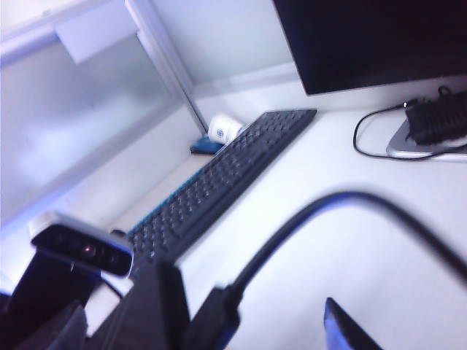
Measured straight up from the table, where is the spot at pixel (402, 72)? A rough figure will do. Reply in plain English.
Measured up from the table, the spot at pixel (402, 72) is at 9 centimetres.
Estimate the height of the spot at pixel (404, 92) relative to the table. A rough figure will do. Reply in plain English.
Relative to the table, the height of the spot at pixel (404, 92) is 2 centimetres.
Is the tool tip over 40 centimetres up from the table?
No.
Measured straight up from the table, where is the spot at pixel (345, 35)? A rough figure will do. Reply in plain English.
Measured up from the table, the spot at pixel (345, 35) is at 16 centimetres.
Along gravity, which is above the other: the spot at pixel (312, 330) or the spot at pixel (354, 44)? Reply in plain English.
The one that's higher is the spot at pixel (354, 44).
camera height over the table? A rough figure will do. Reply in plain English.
The camera is 27 centimetres above the table.
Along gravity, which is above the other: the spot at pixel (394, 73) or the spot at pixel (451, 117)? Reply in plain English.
Of the spot at pixel (394, 73) and the spot at pixel (451, 117), the spot at pixel (394, 73) is higher.
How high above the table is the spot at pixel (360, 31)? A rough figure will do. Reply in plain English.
The spot at pixel (360, 31) is 16 centimetres above the table.
